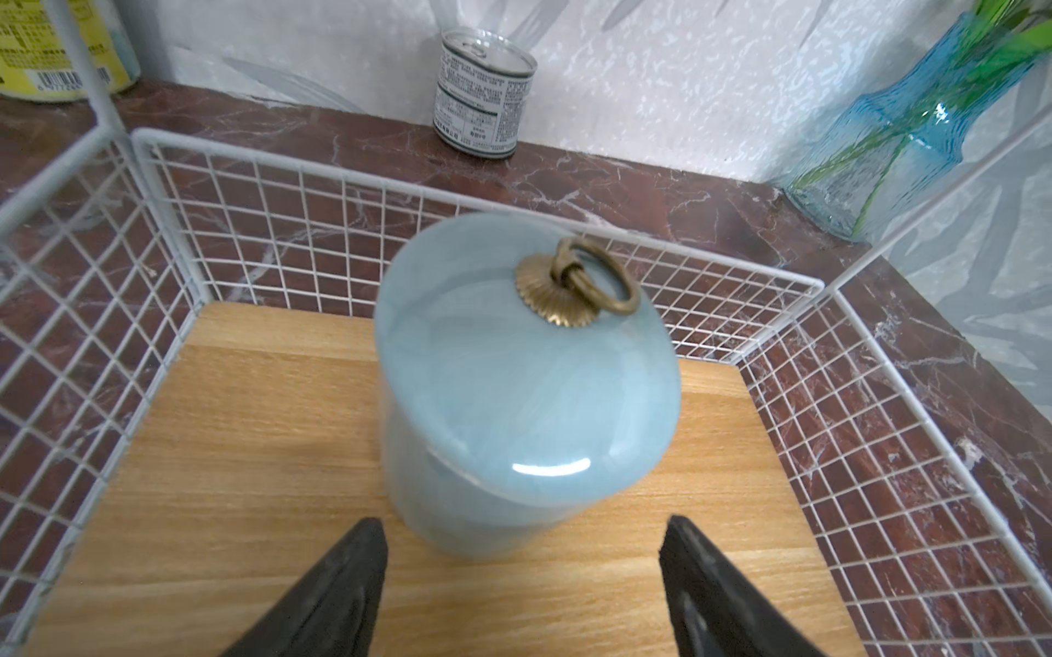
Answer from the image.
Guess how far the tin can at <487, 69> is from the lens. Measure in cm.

I'd estimate 26cm.

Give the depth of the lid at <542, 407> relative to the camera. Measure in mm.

It's 70mm away.

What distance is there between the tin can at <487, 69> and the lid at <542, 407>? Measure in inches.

About 11in.

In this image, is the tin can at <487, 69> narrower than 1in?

No.

